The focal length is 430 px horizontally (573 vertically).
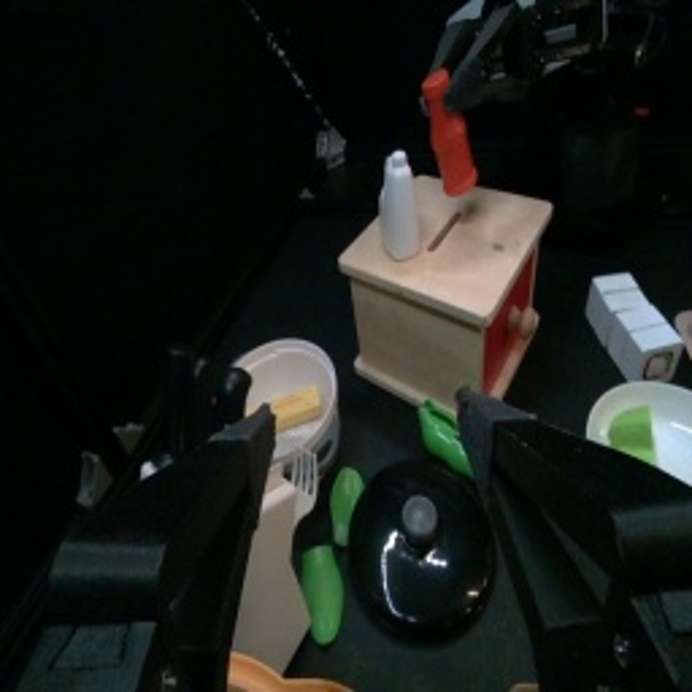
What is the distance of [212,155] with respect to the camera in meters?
0.494

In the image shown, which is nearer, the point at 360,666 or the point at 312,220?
the point at 360,666

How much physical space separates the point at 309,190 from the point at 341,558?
0.494 metres

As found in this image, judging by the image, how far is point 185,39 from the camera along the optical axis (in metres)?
0.437

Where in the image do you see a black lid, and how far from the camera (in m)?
[417, 544], 0.311 m

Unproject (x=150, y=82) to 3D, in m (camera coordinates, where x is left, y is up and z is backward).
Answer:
(0.190, 0.193, -0.404)

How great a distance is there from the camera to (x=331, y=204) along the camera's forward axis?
2.224 feet

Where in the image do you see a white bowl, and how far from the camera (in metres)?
[285, 371], 0.435 metres

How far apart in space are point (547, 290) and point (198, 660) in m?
0.486

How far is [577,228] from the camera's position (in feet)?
1.724

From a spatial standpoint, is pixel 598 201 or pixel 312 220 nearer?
pixel 598 201

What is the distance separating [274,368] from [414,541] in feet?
0.648

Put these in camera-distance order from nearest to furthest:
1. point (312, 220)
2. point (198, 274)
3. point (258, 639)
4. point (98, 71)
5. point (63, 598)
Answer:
point (63, 598) → point (258, 639) → point (98, 71) → point (198, 274) → point (312, 220)

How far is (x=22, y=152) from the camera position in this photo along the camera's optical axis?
0.308 metres

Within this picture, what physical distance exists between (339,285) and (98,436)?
1.008 ft

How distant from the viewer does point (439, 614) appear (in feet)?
0.964

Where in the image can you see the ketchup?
(447, 139)

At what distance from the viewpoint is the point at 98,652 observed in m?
0.068

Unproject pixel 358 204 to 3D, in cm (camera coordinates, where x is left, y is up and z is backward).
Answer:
(-1.6, 17.1, -66.6)

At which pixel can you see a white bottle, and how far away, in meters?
(401, 204), 0.342 meters

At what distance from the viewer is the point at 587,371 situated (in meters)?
0.414
